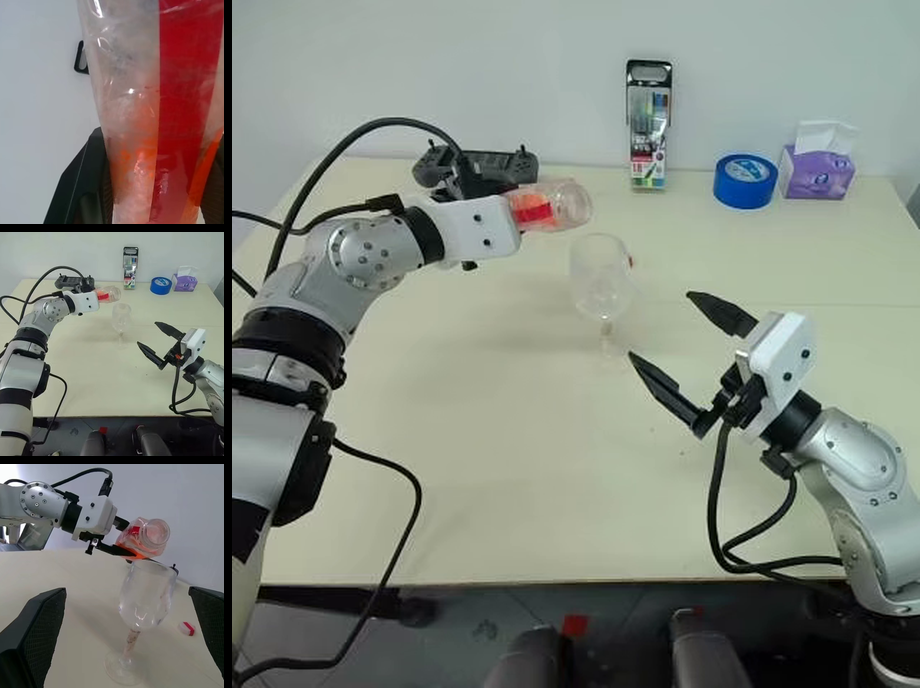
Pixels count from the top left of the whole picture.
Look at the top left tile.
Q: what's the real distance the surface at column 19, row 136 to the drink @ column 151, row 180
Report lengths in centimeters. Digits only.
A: 46.8
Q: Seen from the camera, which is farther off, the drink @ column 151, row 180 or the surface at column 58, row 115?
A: surface at column 58, row 115
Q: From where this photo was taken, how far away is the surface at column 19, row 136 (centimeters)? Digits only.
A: 48.3
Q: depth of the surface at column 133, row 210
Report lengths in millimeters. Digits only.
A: 76
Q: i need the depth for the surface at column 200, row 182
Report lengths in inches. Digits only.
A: 2.6
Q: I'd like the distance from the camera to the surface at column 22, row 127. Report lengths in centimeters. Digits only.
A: 48.5
